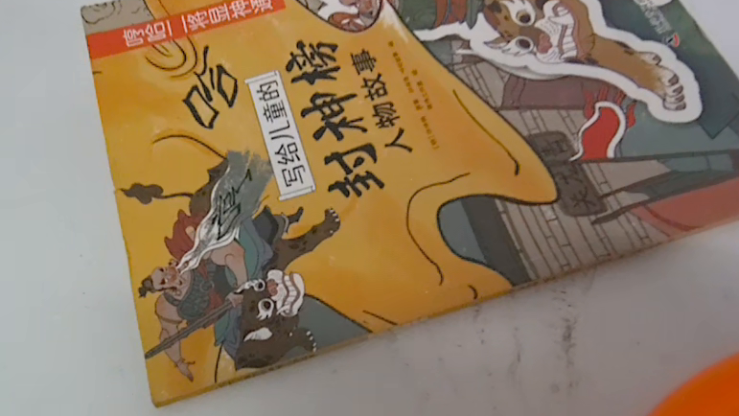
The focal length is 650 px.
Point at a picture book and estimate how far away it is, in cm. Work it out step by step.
Pixel: (409, 118)
Endpoints: (118, 207), (694, 22)
Size in pixels = sqrt((694 - 118)**2 + (207 - 22)**2) = 605 px
True size ~ 22.9 cm
Distance from the camera = focal length * true size / size in pixels = 650 * 22.9 / 605 = 24.6 cm
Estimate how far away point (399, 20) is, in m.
0.268
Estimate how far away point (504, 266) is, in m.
0.218
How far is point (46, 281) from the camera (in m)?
0.254
